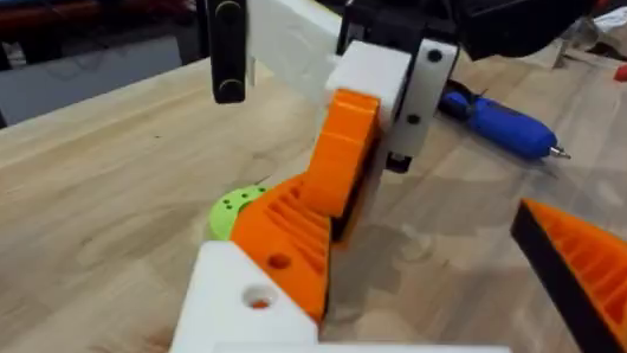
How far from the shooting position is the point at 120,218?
16.44 inches

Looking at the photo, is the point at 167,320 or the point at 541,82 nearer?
the point at 167,320

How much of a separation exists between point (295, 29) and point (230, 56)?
77 mm

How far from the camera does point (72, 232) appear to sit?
0.399 m

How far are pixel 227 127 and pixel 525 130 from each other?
1.210ft

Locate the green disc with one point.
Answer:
(231, 210)

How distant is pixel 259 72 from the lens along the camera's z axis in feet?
2.345

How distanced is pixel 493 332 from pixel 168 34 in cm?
154.7

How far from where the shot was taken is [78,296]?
34.0 cm

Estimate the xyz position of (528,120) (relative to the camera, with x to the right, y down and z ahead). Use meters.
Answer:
(0.261, -0.068, 0.524)

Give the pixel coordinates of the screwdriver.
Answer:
[503,122]

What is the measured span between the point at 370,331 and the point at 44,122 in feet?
1.617

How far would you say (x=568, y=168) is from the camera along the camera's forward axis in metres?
0.520

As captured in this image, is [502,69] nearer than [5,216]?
No

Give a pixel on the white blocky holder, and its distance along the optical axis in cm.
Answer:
[231,313], 10.8 cm

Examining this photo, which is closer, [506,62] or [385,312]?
[385,312]

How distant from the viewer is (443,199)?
1.511ft

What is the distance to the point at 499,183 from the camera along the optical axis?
19.34 inches

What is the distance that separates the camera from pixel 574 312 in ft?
0.414

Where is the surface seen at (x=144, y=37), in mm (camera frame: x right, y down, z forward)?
(-588, -484, 1528)
